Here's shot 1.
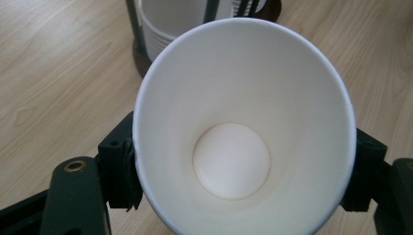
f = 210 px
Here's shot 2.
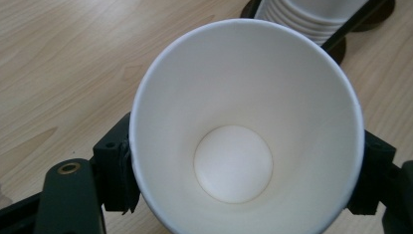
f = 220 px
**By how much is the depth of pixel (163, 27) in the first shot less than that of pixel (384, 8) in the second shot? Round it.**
8 cm

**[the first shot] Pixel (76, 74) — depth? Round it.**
20 cm

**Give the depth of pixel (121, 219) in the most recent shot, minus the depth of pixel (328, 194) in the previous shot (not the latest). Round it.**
8 cm

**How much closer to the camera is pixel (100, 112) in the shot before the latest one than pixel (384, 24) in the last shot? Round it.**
5 cm

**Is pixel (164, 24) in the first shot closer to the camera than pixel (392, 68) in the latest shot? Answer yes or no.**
yes

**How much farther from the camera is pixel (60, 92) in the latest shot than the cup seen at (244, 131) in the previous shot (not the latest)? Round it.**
4 cm

